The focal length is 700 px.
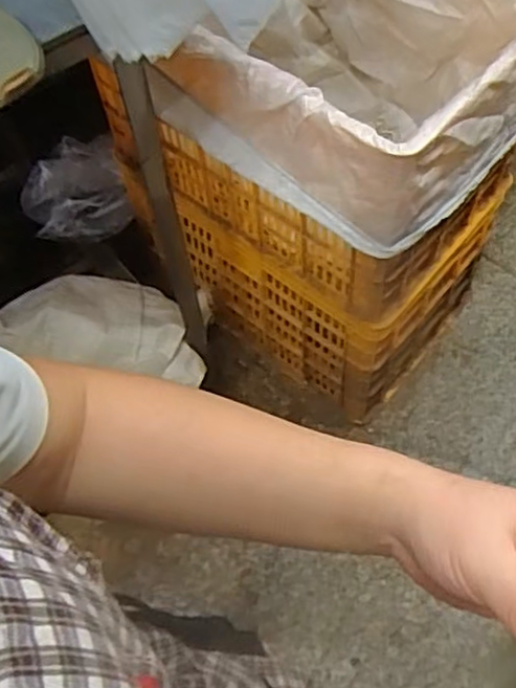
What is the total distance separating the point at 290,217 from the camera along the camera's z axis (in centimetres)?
113.0

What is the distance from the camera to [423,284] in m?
1.242

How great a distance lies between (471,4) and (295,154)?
0.434 metres

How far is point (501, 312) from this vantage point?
1.660m

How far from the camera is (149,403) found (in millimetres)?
401

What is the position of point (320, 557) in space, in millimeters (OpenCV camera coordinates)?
(129, 404, 1395)

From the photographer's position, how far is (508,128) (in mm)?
1063

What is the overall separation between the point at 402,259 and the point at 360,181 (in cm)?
18.5

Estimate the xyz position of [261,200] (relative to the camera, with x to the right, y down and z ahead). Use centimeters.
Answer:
(1.0, -24.4, 117.0)

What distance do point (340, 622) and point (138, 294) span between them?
0.752m

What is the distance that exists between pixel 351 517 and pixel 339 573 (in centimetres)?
108.4

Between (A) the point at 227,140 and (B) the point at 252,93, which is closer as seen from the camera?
(B) the point at 252,93

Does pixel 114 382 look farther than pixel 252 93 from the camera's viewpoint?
No

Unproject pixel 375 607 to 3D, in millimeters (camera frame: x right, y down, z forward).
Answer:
(225, 482, 1339)

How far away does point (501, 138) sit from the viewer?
3.502ft

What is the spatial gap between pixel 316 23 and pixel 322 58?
3.30 inches

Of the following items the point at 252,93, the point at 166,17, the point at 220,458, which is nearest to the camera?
the point at 220,458

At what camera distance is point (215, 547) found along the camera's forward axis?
4.697 ft

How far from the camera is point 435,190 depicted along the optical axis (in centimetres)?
95.1

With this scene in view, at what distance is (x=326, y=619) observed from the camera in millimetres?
1344

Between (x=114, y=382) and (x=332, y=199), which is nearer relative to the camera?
(x=114, y=382)

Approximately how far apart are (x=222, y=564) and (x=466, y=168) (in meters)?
0.879

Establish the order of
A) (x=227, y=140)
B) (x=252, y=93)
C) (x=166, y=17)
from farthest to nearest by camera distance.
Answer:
(x=227, y=140), (x=252, y=93), (x=166, y=17)
